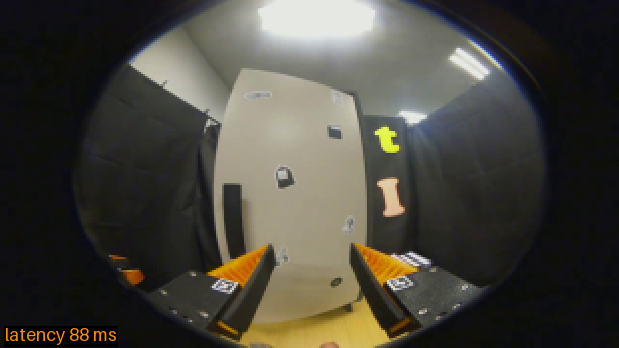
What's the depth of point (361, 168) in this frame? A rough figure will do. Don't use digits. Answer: three hundred sixty-two millimetres
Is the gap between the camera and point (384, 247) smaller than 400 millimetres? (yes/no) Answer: no
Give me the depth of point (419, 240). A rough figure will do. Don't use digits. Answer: seven hundred seventy millimetres
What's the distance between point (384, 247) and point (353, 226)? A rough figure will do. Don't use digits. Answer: seven hundred forty millimetres
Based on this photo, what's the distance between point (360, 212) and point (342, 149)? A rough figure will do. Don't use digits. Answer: one hundred seventy-four millimetres
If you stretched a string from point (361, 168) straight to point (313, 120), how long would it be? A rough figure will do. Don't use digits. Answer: one hundred seventy-two millimetres
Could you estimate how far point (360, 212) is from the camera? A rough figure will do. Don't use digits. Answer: three hundred forty-two millimetres
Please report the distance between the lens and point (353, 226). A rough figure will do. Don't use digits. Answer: three hundred twenty-nine millimetres
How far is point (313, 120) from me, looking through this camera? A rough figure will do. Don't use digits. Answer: three hundred thirty-one millimetres
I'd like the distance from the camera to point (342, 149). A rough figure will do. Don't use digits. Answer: three hundred fifty millimetres
